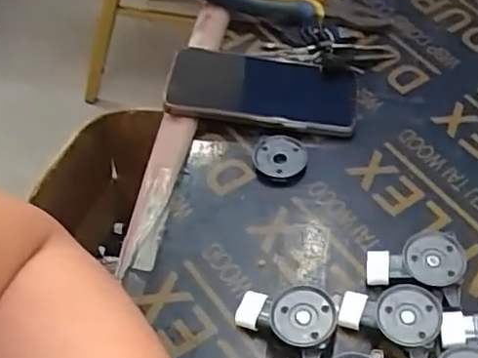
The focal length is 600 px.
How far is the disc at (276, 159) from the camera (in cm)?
48.8
